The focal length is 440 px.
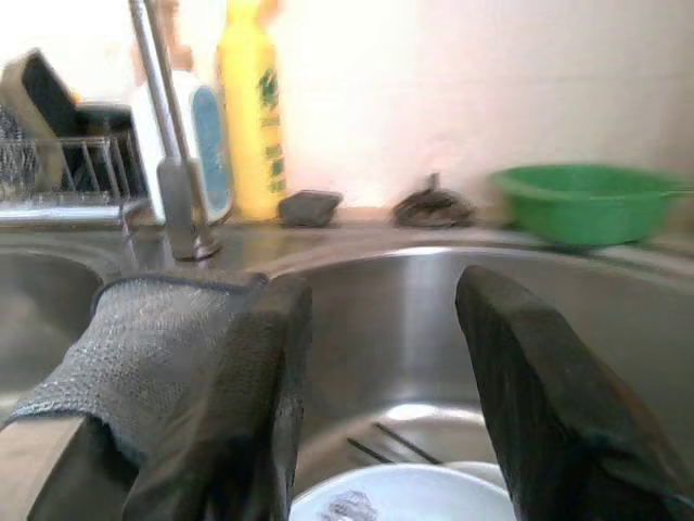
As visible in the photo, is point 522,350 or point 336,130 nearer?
point 522,350

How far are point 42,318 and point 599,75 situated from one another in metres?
0.543

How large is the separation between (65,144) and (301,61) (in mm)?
219

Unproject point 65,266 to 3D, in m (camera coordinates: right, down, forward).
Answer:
(-0.236, 0.011, 0.364)

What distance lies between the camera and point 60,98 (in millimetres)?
370

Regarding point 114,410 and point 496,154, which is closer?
point 114,410

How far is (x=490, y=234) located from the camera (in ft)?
1.189

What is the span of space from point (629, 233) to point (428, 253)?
0.145m

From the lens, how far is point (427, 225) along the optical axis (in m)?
0.384

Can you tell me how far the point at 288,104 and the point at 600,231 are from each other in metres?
0.287

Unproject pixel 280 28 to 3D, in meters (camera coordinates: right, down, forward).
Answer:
(-0.060, -0.201, 0.390)

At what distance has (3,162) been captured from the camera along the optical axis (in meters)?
0.390

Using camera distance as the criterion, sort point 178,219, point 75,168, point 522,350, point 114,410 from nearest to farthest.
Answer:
point 522,350 < point 114,410 < point 178,219 < point 75,168

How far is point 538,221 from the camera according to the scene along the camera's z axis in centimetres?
33.7

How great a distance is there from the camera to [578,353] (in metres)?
0.064

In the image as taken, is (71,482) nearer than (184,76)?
Yes

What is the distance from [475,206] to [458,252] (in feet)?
0.292

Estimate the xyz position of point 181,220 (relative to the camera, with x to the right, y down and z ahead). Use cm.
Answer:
(-12.6, -2.5, 33.1)

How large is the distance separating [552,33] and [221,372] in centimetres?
43.2

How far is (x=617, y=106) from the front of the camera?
1.299 ft

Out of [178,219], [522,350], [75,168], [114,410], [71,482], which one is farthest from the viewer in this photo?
[75,168]

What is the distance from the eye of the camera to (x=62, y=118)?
369mm

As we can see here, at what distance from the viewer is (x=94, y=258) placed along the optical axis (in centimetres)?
35.6
